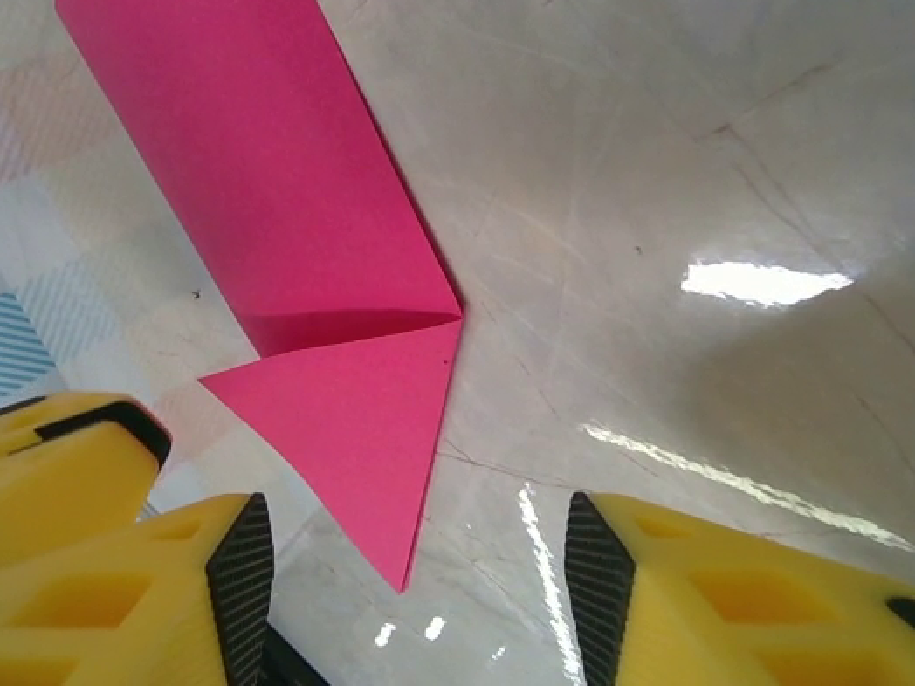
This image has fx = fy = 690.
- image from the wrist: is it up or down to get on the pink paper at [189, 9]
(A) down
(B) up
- (B) up
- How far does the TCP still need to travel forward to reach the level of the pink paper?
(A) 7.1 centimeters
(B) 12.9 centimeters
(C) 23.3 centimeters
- (A) 7.1 centimeters
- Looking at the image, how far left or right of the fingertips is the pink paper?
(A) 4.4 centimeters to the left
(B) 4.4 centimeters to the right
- (A) 4.4 centimeters to the left
